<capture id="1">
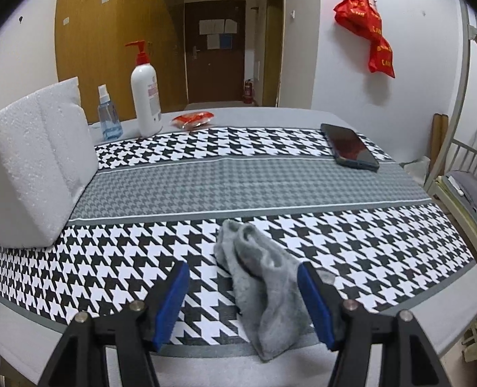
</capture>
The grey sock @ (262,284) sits 0.13 meters from the camera.
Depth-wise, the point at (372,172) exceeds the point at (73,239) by 0.10 meters.
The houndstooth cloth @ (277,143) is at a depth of 0.33 meters.
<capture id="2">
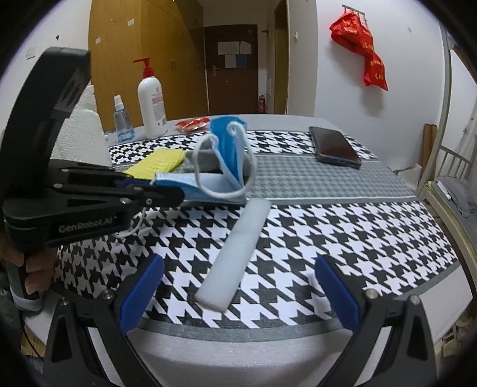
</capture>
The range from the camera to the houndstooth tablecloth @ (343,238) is 0.14 meters.
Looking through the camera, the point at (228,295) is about 0.10 meters away.
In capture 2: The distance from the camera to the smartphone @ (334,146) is 0.28 meters.
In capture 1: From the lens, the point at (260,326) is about 0.11 meters away.
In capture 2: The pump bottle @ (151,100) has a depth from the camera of 0.32 meters.
